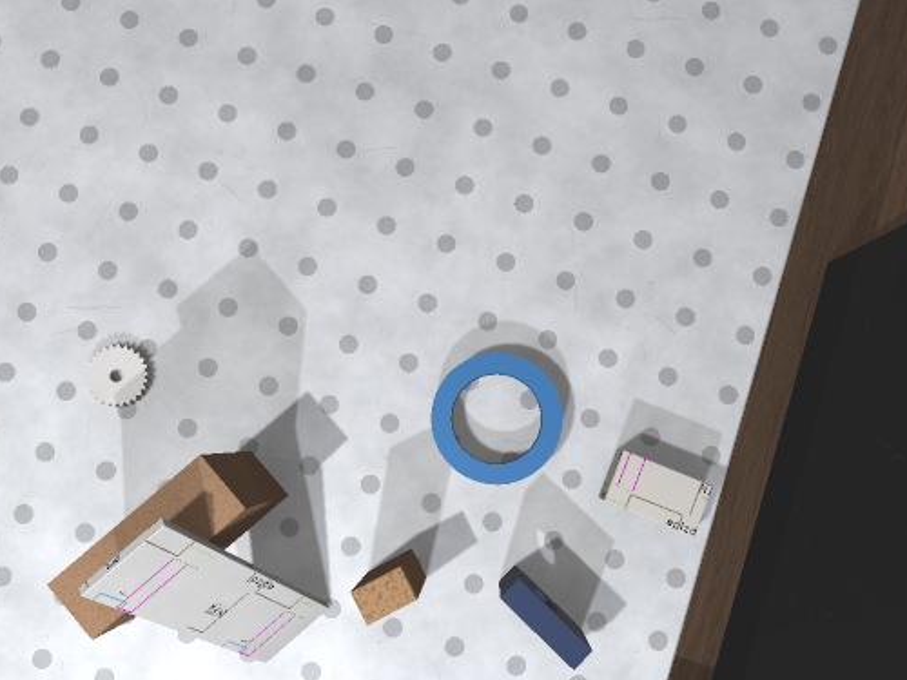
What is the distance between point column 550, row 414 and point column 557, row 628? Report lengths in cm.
17.0
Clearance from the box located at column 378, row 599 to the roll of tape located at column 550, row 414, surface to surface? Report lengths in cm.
7.6
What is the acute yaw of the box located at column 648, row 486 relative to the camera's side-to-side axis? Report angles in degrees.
22
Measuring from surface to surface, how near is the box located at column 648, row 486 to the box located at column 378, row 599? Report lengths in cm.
16.0
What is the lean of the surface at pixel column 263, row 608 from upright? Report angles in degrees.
35
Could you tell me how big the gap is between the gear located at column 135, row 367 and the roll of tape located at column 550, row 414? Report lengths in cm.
24.1
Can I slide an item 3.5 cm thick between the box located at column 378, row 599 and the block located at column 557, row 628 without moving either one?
yes
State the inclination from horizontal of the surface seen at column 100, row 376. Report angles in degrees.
1
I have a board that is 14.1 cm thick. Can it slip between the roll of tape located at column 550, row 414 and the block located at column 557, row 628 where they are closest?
no
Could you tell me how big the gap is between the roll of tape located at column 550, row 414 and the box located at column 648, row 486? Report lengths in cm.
5.0
